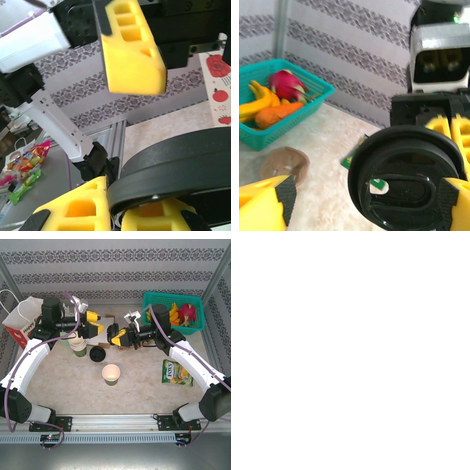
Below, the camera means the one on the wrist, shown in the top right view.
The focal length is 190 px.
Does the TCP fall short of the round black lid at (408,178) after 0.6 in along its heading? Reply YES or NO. YES
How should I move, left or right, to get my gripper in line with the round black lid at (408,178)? right
